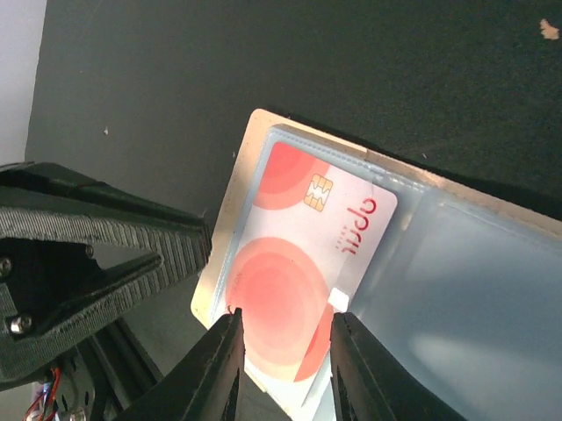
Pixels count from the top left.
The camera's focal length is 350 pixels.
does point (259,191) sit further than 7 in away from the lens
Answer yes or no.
No.
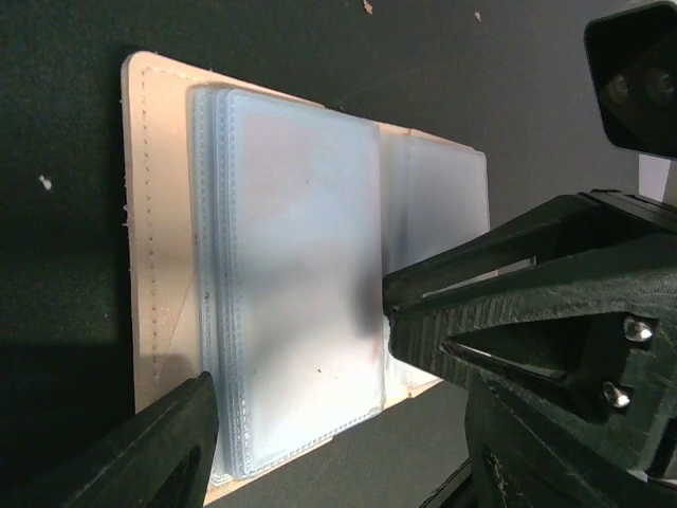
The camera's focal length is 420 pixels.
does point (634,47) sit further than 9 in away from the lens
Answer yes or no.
No.
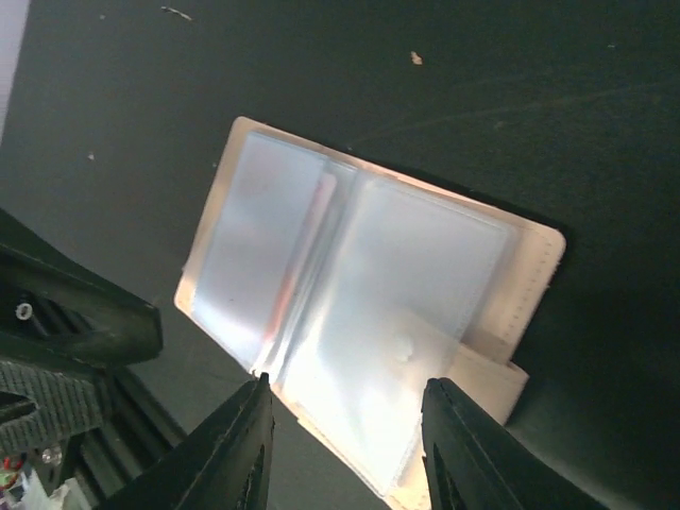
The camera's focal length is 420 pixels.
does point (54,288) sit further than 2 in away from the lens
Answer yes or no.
Yes.
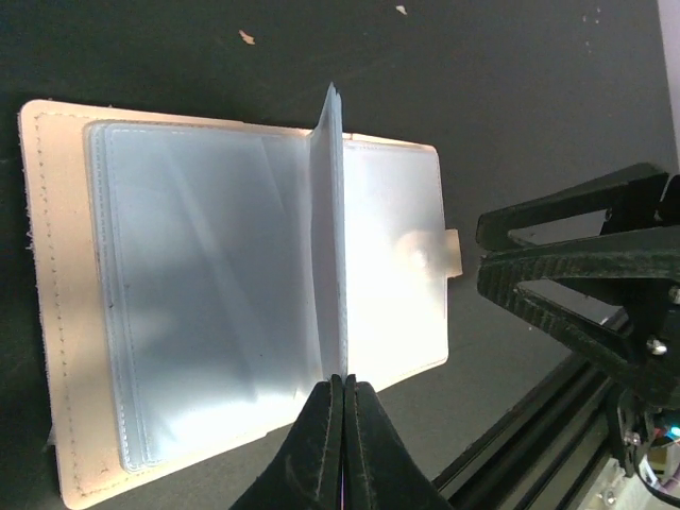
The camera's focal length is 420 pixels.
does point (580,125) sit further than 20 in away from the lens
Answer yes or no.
No.
